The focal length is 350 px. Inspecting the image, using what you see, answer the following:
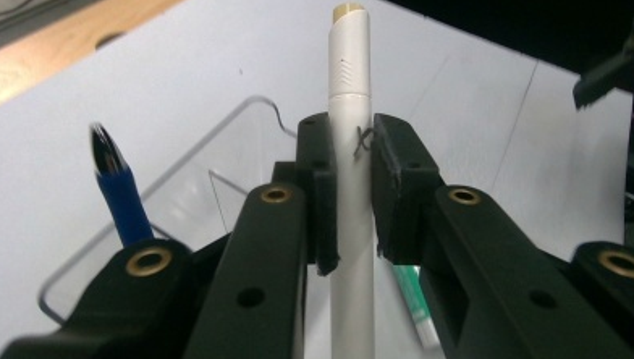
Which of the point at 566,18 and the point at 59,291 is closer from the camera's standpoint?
the point at 59,291

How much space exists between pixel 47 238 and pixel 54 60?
0.225 meters

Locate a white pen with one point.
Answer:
(348, 67)

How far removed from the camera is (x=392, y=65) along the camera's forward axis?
37.7 centimetres

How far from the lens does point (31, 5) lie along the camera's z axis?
1441mm

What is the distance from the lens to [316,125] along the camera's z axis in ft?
0.349

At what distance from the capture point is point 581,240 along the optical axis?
10.72 inches

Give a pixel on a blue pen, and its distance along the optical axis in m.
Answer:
(122, 199), 0.130 m

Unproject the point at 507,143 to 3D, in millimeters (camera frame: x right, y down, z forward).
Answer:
(180, -34, 325)

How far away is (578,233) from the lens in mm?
275

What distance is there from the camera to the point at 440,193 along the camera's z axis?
0.078 meters

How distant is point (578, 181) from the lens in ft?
1.003

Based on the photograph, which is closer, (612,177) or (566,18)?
(612,177)

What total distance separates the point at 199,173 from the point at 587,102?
296 millimetres

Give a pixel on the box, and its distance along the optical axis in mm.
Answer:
(251, 105), 325 mm

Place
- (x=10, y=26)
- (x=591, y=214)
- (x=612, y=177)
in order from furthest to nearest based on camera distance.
(x=10, y=26) → (x=612, y=177) → (x=591, y=214)

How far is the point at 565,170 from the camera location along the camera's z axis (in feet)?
1.026

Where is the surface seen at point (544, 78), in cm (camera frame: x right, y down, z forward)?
(25.8, -11.5, 38.8)

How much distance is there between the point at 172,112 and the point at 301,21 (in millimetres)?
194

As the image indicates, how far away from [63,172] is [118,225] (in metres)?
0.178
